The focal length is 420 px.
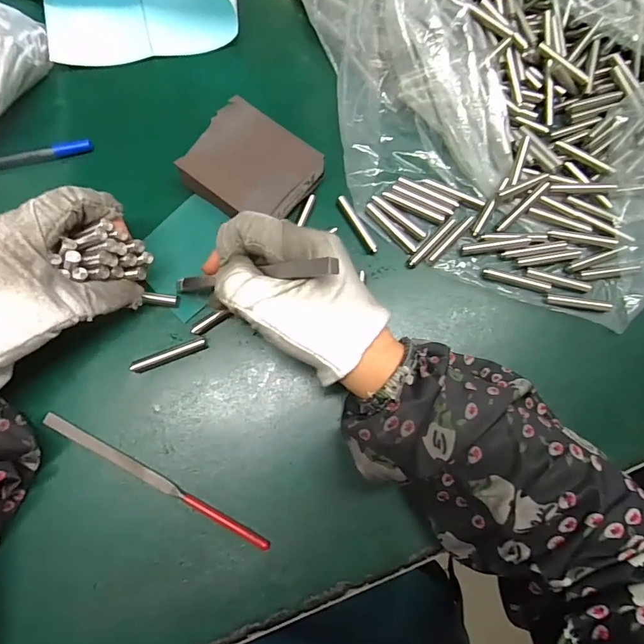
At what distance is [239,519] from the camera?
10.27 inches

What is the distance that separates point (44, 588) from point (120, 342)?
143 millimetres

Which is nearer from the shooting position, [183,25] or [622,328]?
[622,328]

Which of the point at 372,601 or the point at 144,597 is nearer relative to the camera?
the point at 144,597

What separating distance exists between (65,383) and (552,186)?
1.212 feet

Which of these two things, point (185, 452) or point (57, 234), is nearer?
point (57, 234)

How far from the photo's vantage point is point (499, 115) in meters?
0.297

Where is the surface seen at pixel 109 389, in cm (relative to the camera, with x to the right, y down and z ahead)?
(-13.5, 4.3, 27.6)

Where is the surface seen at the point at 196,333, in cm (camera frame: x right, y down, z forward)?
(-8.2, 0.7, 27.9)

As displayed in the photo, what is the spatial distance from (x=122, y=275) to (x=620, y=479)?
29.7 cm

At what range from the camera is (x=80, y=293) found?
237 millimetres

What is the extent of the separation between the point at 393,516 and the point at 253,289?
0.164 m

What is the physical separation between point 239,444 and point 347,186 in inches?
7.56

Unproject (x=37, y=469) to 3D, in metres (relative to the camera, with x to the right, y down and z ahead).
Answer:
(-0.167, 0.087, 0.258)

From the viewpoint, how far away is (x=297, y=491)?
26.7 cm

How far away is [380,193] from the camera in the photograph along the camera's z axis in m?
0.305

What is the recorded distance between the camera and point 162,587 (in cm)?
25.3

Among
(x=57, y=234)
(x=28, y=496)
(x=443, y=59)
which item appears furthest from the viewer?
(x=443, y=59)

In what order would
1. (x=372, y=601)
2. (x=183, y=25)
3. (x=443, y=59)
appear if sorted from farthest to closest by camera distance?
(x=372, y=601) > (x=183, y=25) > (x=443, y=59)

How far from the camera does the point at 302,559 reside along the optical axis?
25.7cm

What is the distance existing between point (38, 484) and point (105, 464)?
3.8 cm

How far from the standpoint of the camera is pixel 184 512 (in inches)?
10.31

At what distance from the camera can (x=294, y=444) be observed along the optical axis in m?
0.272
